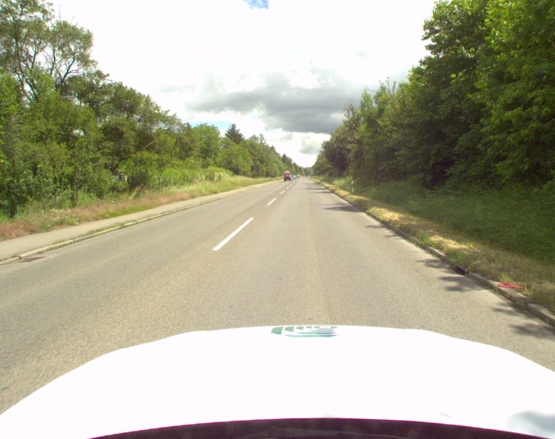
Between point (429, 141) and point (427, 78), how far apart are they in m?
4.15

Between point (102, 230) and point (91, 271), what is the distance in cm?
620

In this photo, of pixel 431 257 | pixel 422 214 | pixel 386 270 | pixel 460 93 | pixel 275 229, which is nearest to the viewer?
pixel 386 270

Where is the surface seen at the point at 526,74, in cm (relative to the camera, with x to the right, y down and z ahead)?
(692, -396, 1054)

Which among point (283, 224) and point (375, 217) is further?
point (375, 217)

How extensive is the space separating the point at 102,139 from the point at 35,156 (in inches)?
276

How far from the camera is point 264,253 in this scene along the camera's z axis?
8107 mm

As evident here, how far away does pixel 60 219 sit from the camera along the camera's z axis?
46.4 feet

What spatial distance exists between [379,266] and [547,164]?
23.5ft

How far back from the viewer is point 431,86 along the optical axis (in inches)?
721

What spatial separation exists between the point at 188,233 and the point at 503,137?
936 cm

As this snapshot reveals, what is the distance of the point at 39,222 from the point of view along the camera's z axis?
13.0 meters

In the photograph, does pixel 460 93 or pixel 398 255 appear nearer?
pixel 398 255

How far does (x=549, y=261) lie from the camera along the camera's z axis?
6.93 m

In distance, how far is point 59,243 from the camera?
1089cm

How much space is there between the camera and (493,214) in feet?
30.6

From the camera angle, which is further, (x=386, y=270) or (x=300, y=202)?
(x=300, y=202)

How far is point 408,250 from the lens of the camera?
8023mm

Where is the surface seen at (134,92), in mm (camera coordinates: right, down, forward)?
(-9839, -8707, 27951)

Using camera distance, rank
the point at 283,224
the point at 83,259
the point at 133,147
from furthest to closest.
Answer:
the point at 133,147 → the point at 283,224 → the point at 83,259

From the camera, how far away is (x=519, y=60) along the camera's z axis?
31.7 ft

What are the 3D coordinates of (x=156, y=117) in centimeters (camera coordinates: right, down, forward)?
(-831, -700, 2802)

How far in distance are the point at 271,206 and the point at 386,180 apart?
613 inches
